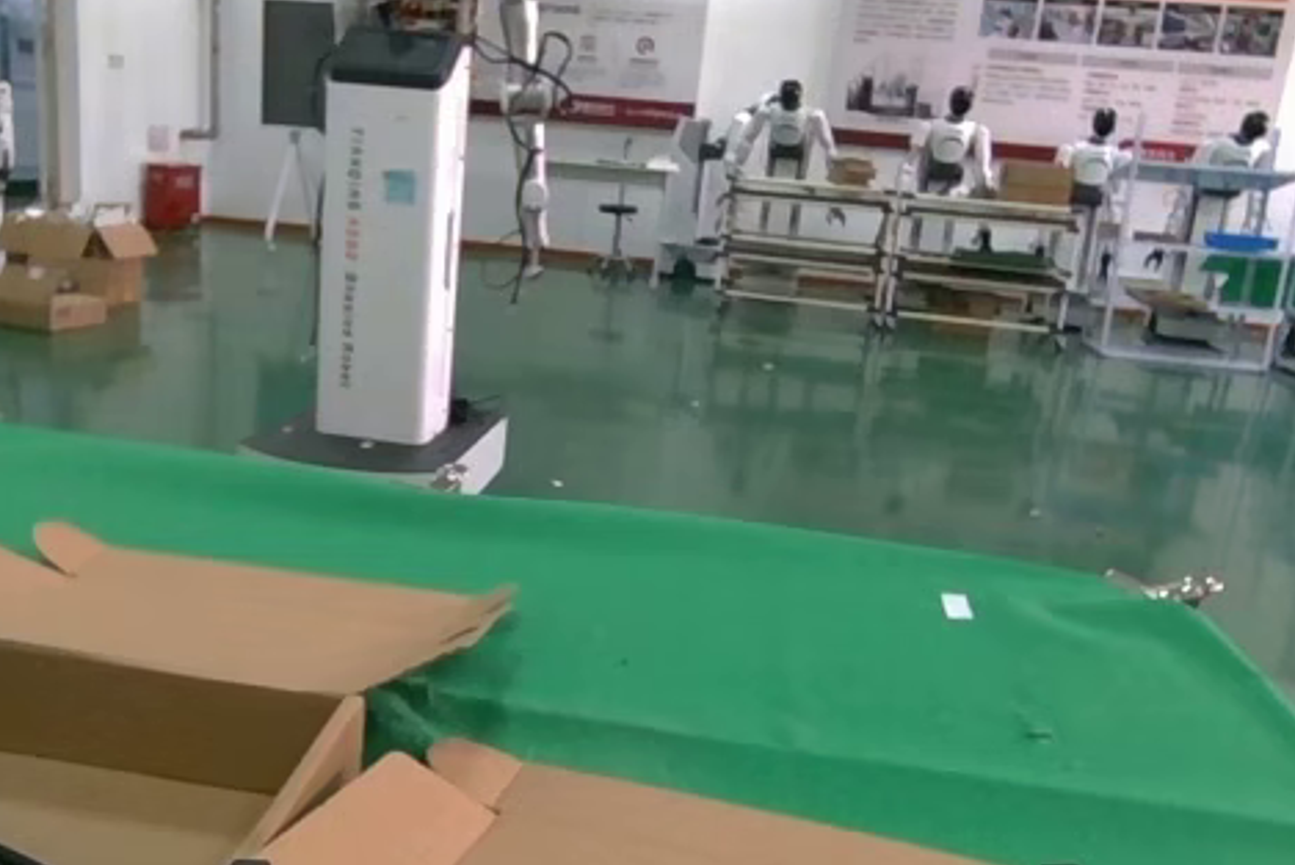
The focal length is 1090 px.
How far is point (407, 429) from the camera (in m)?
2.650
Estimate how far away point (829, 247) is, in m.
6.110
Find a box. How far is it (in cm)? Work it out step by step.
Position in the image: (1028, 183)
Edges: (1001, 178), (1070, 188)
Span in the image = √((1070 - 1001)² + (188 - 178)²) = 70 px
Actual span ≈ 35.1 cm
Depth = focal length · actual span / span in the image = 1090 · 35.1 / 70 = 546.6 cm
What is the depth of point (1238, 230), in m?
5.620
